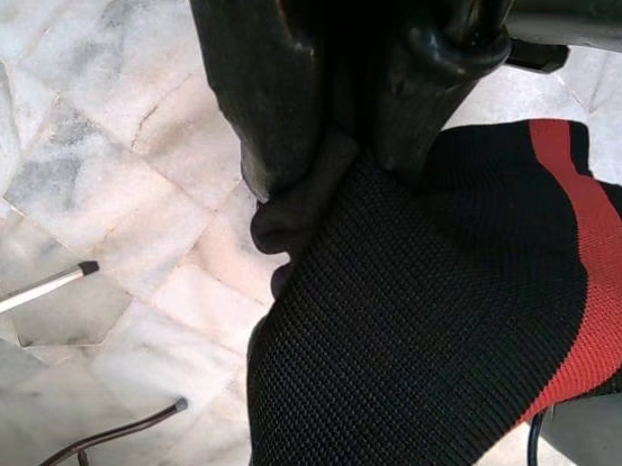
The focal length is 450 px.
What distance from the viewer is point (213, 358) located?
3.209 feet

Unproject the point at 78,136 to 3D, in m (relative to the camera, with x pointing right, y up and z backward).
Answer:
(-0.425, 0.177, -0.806)

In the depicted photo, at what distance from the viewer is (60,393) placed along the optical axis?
105.2 cm

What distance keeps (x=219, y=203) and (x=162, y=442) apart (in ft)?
2.179

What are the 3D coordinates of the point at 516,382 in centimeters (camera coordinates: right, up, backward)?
(3.2, -2.4, -7.1)

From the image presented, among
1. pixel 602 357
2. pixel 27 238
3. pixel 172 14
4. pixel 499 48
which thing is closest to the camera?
pixel 499 48

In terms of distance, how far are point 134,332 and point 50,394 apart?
1.016ft

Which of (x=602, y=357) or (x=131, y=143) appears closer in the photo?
(x=602, y=357)

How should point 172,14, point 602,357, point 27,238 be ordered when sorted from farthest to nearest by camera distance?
point 27,238, point 172,14, point 602,357

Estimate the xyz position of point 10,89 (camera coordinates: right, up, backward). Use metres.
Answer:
(-0.536, 0.257, -0.783)

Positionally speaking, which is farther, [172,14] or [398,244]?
[172,14]

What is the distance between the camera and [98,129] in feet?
2.625

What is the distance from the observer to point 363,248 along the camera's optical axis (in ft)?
0.227

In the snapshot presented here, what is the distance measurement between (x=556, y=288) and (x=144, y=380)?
1081 mm

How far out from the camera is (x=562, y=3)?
243 mm

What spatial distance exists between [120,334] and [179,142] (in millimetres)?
456

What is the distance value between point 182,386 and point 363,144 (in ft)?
3.476

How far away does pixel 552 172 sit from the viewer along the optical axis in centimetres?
10.7

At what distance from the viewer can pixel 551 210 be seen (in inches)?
3.65

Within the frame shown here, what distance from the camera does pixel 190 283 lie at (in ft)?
2.977

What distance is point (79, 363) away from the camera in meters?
1.009

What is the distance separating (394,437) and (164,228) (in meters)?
0.853
